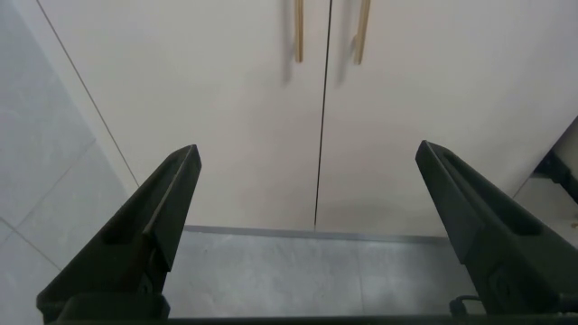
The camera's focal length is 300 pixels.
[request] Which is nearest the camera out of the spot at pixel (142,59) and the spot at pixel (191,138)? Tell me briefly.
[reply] It looks like the spot at pixel (142,59) is nearer.
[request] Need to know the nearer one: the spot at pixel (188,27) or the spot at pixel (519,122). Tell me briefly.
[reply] Closer: the spot at pixel (188,27)
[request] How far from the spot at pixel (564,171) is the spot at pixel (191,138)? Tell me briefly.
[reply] Roughly 67.7 centimeters.
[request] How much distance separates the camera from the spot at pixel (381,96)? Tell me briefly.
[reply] The depth is 45.6 centimeters.
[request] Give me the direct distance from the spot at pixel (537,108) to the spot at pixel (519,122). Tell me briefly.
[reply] It's about 3.0 centimeters.
